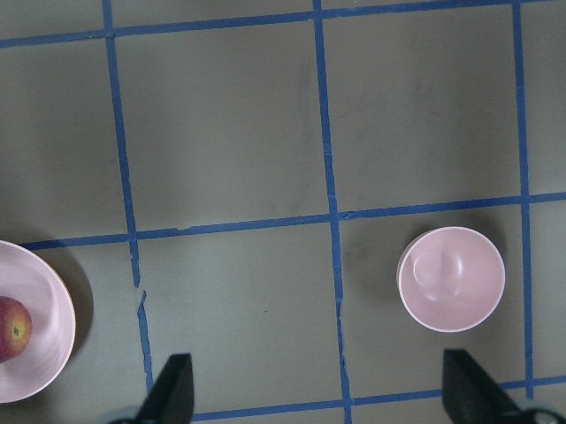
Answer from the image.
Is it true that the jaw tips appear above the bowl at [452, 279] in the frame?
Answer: no
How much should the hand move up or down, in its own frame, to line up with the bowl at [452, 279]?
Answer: down by 6.0 centimetres
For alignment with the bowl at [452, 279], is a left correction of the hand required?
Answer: no
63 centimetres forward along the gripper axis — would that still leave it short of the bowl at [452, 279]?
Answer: no
